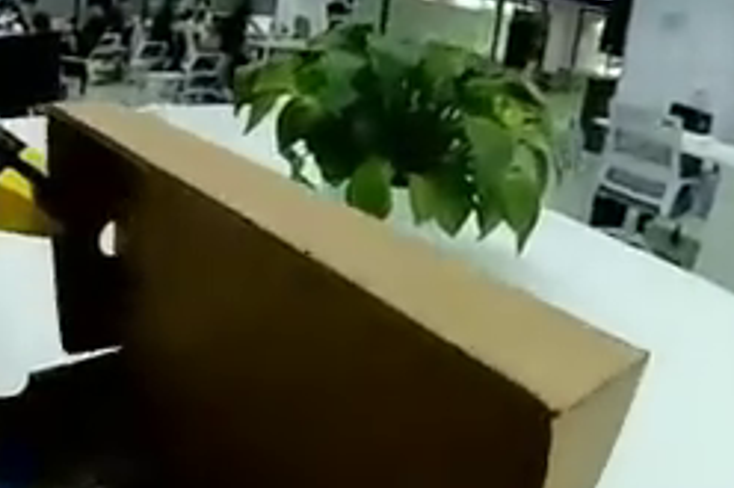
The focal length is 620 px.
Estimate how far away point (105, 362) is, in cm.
36.2
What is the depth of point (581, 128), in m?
4.865
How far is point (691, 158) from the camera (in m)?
2.941
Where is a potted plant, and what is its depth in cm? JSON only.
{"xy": [427, 131], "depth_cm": 61.2}
